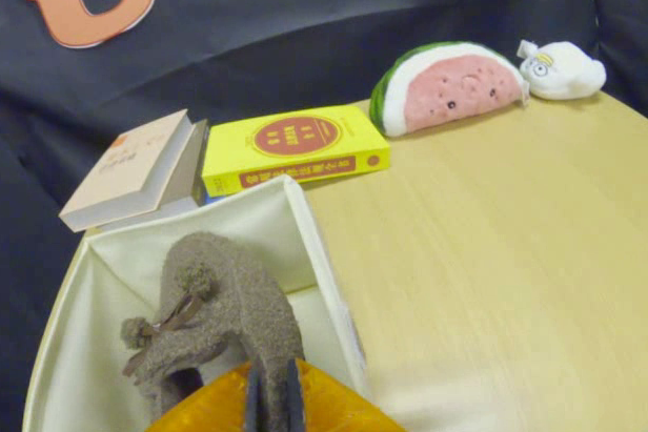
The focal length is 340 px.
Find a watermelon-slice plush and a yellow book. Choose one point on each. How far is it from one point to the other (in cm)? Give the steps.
Watermelon-slice plush: pixel (453, 81), depth ≈ 45.3 cm
Yellow book: pixel (308, 144), depth ≈ 48.0 cm
Gap across the image ≈ 26.6 cm
Depth gap = 48.0 - 45.3 = 2.7 cm
Distance = sqrt(gap across the image^2 + depth gap^2) = sqrt(26.6^2 + 2.7^2) = 26.7 cm
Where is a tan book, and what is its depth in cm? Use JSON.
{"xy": [122, 186], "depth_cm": 42.1}
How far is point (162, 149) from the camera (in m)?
0.479
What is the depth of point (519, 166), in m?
0.402
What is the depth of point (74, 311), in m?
0.206
